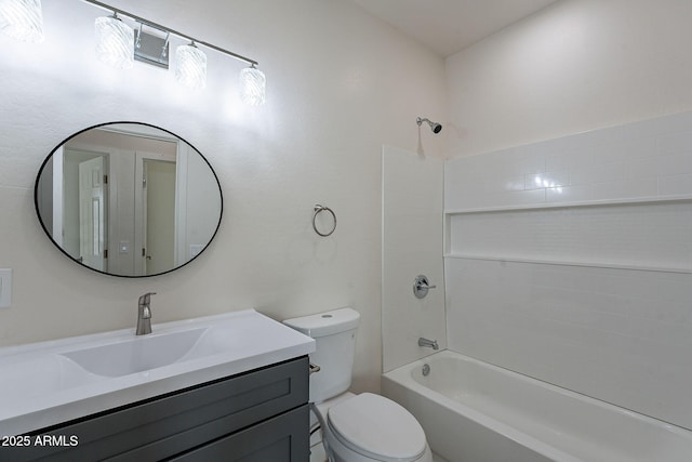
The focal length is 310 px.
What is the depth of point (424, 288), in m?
2.275
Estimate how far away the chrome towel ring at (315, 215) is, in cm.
176.4
